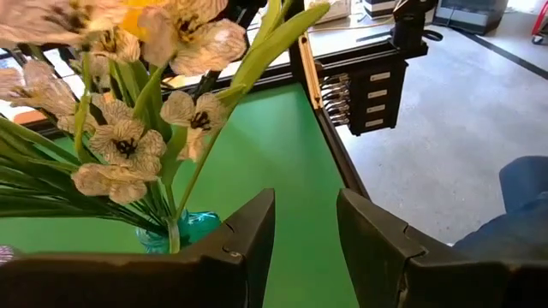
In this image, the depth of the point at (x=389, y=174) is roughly 57.1 inches.
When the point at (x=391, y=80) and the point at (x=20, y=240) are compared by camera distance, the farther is the point at (x=391, y=80).
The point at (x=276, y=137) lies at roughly 19.3 inches from the camera.
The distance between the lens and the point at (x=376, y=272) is 2.8 inches.
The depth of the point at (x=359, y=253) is 3.2 inches.
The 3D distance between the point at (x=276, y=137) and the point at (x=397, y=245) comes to 17.0 inches.
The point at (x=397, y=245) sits 2.5 inches from the camera.
